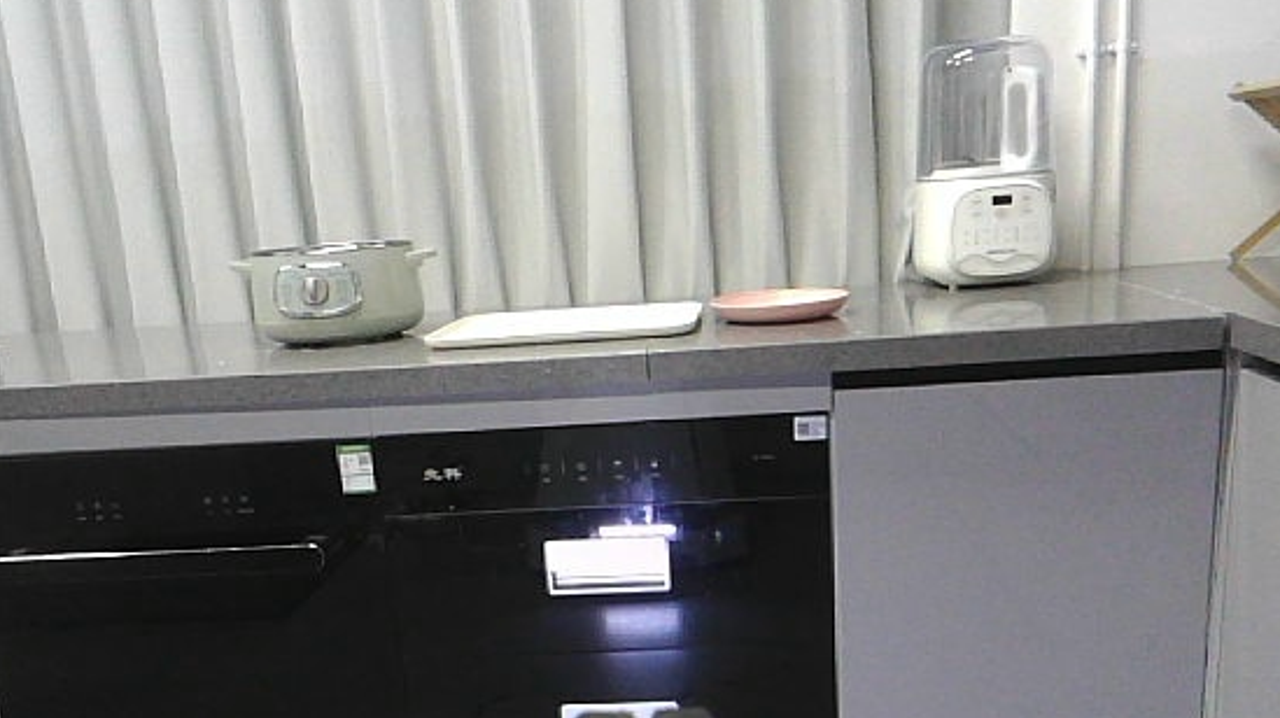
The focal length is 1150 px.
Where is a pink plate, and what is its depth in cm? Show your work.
Position in the image: (777, 304)
Edges: (714, 310), (847, 302)
Span in the image = √((847 - 714)² + (310 - 302)²) = 133 px
Physical span ≈ 18.3 cm
Distance = focal length × physical span / span in the image = 1150 × 18.3 / 133 = 158.2 cm
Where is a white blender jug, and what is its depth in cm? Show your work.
Position in the image: (987, 171)
Edges: (920, 165), (1053, 160)
Span in the image = √((1053 - 920)² + (165 - 160)²) = 133 px
Physical span ≈ 21.4 cm
Distance = focal length × physical span / span in the image = 1150 × 21.4 / 133 = 185.0 cm
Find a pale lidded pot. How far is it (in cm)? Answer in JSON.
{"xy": [329, 290], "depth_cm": 163.1}
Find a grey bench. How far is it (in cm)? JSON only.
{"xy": [1022, 325], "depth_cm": 141.1}
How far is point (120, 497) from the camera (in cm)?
154.7
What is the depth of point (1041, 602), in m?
1.490
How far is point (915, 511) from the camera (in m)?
1.467
